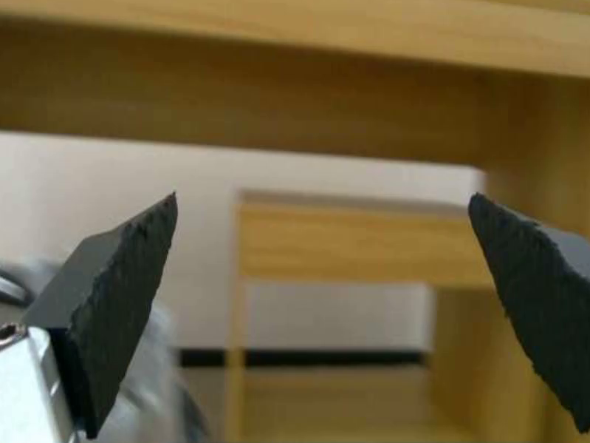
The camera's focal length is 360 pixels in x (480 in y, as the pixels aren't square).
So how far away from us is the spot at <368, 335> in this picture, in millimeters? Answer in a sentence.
The spot at <368, 335> appears at a camera distance of 1233 millimeters.
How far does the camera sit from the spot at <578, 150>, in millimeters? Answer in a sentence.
From where the picture was taken, the spot at <578, 150> is about 637 millimeters away.
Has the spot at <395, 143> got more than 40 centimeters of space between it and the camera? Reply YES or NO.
YES.
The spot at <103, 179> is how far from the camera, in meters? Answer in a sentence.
From the lens, the spot at <103, 179> is about 1.128 meters away.
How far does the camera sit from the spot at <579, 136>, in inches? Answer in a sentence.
The camera is separated from the spot at <579, 136> by 25.0 inches.
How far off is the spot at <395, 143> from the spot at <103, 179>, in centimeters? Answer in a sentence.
In the real scene, the spot at <103, 179> and the spot at <395, 143> are separated by 89.1 centimeters, point to point.
